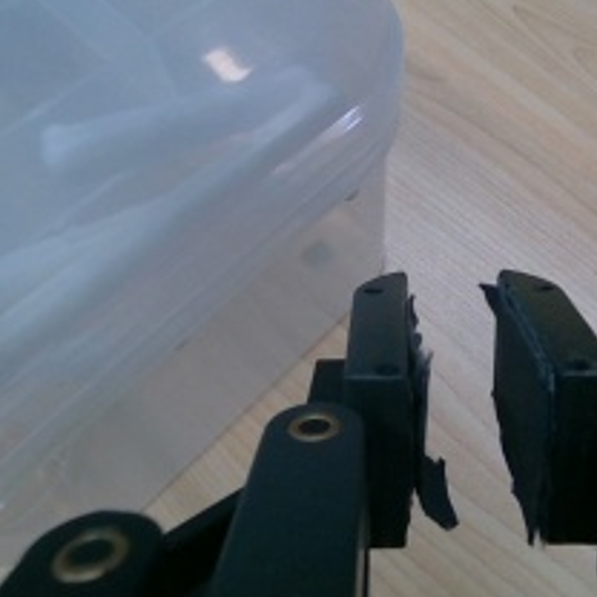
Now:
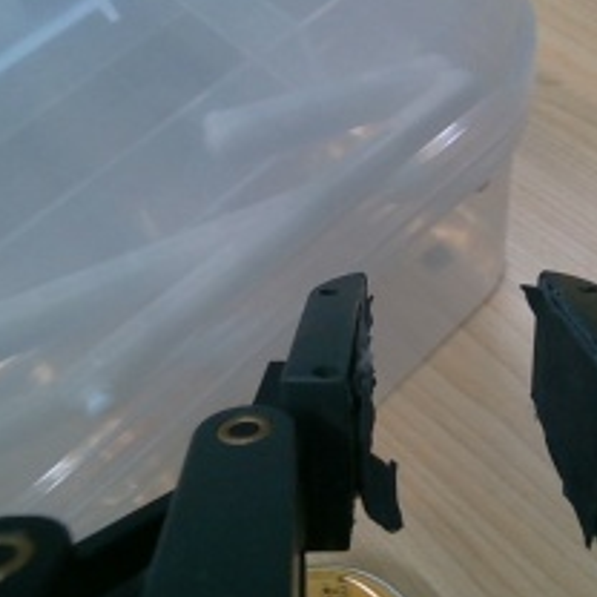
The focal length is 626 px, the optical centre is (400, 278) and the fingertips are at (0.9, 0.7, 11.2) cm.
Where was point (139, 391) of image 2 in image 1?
out of view
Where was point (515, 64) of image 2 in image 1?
[383, 76]
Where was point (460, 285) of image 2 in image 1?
[341, 282]
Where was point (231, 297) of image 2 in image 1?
[85, 312]
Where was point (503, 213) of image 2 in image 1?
[380, 213]
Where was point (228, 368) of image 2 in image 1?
[81, 386]
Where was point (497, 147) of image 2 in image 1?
[369, 155]
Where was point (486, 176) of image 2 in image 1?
[358, 183]
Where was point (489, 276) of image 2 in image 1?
[368, 273]
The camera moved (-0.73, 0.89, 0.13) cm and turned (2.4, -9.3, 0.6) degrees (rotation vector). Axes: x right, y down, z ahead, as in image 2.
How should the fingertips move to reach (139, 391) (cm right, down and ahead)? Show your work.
Match in image 1: out of view, so can't triangulate
Depth ~ 12.4 cm
Right of the camera = (x - centre x) * depth / focal length = (139 - 400) * 12.4 / 626 = -5.2 cm
Down from the camera = (y - centre y) * depth / focal length = (391 - 278) * 12.4 / 626 = 2.2 cm
Offset = (right, down, depth) - fingertips = (-5.2, 2.2, 12.4) - (0.9, 0.7, 11.2) = (-6.1, 1.5, 1.2) cm
Between the fingers? no
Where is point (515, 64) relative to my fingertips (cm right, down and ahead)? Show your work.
Match in image 1: (383, 76)
Lens distortion: small
Without the rotation = (383, 76) rotated by (-2.4, 9.3, -0.6) degrees = (483, 103)
Disparity in y = 103 - 64 = 39 px
Pixels from centre = 103 - 278 = -175 px
Depth = (focal length * move down - pixels from centre * move ahead) / disparity = (626 * 0.89 - (-175) * 0.13) / 39 = (557.14 - (-22.75)) / 39 = 579.89 / 39 = 14.9 cm
Right of the camera = (x - centre x) * depth / focal length = (515 - 400) * 14.9 / 626 = 2.7 cm
Down from the camera = (y - centre y) * depth / focal length = (64 - 278) * 14.9 / 626 = -5.1 cm
Offset = (right, down, depth) - fingertips = (2.7, -5.1, 14.9) - (0.9, 0.7, 11.2) = (1.8, -5.8, 3.7) cm
Between the fingers? no
